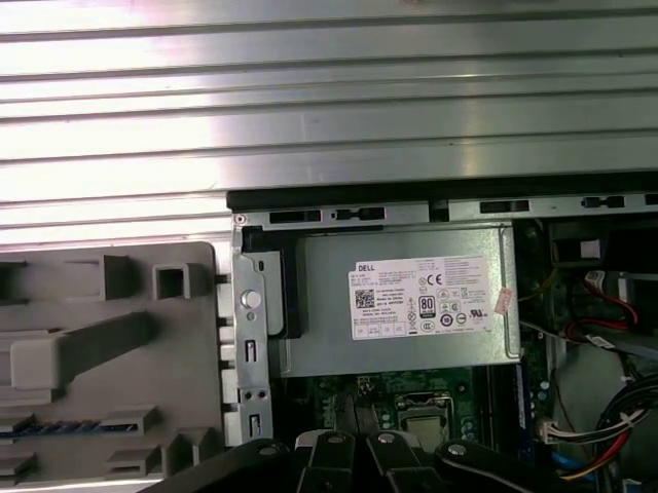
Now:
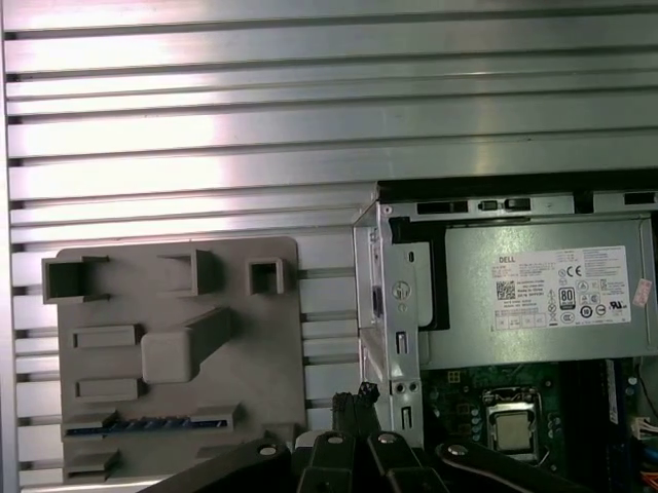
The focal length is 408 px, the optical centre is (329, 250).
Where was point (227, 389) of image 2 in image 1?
[144, 393]
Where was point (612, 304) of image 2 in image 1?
[472, 312]
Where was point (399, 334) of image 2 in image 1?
[248, 342]
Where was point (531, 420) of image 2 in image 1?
[443, 425]
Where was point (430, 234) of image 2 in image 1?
[281, 243]
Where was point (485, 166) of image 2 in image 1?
[404, 171]
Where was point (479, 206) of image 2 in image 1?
[332, 216]
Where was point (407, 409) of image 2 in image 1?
[255, 416]
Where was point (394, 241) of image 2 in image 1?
[244, 251]
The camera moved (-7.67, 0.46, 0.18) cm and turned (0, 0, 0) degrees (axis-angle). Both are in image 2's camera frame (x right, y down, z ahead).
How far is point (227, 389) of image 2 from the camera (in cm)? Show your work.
Same point in image 1: (144, 393)
Lens distortion: small
Corrected for the turn = (144, 393) rotated by (0, 0, 0) degrees = (144, 393)
Parallax in x = 144 - 227 = -83 px
Pixels from centre = 144 - 329 = -185 px
Depth = (focal length · move right - pixels from centre · move ahead) / parallax = (408 · (-7.67) - (-185) · 0.18) / (-83) = (-3129.36 - (-33.3)) / (-83) = -3096.06 / (-83) = 37.3 cm
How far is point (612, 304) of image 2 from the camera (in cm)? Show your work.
Same point in image 1: (472, 312)
Lens distortion: small
Corrected for the turn = (472, 312) rotated by (0, 0, 0) degrees = (472, 312)
Parallax in x = 472 - 612 = -140 px
Pixels from centre = 472 - 329 = 143 px
Depth = (focal length · move right - pixels from centre · move ahead) / parallax = (408 · (-7.67) - 143 · 0.18) / (-140) = (-3129.36 - 25.74) / (-140) = -3155.1 / (-140) = 22.5 cm
